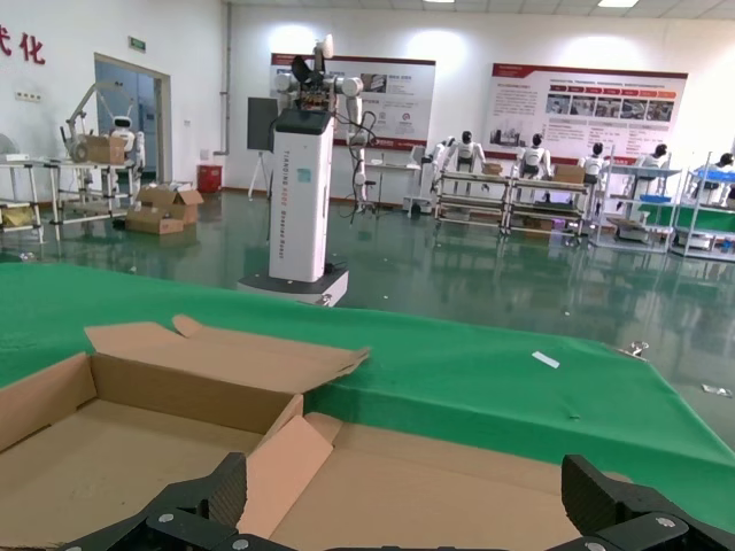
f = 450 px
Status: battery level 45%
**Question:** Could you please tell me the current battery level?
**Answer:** 45%

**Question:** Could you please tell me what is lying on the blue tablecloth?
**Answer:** The cloth is green; an open cardboard box is on it.

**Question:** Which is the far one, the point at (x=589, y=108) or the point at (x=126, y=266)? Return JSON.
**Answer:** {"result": "point at (x=589, y=108)"}

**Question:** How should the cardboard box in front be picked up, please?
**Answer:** Grip a side wall gently, avoiding the loose flaps.

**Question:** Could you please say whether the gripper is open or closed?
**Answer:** It is open.

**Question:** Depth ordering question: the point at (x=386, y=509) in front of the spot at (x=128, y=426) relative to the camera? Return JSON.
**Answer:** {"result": true}

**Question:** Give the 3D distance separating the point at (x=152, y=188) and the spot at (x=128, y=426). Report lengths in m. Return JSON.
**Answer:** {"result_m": 5.14}

